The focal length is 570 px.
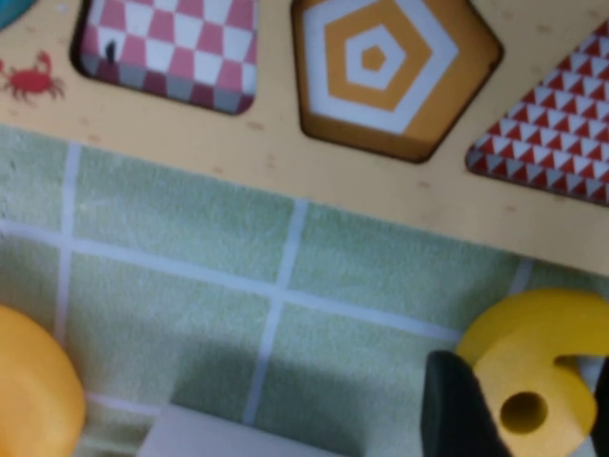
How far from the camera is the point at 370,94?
10.5 cm

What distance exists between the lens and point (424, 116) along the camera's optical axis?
0.347ft

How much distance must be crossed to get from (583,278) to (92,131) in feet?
0.330

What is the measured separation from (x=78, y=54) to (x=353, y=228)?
62 mm

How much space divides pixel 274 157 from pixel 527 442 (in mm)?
76

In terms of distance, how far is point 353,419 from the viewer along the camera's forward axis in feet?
0.440

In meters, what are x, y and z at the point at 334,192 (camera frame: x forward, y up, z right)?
(0.109, 0.008, 0.007)

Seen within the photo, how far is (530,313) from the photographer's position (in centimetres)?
11.1

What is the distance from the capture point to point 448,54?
102 millimetres

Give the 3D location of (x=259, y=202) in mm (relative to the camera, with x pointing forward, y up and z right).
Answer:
(117, 7, -8)

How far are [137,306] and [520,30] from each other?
3.67 inches

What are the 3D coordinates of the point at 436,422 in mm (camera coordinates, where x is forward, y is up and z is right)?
(86, -28, 21)

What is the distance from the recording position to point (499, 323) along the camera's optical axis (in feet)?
0.372

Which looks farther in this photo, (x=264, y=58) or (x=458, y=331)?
(x=458, y=331)

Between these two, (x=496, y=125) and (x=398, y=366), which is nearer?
(x=496, y=125)

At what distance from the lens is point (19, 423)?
0.394 ft

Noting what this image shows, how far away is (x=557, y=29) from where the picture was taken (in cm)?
9.5

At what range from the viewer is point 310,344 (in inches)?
5.03

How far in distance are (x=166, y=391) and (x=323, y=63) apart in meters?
0.083
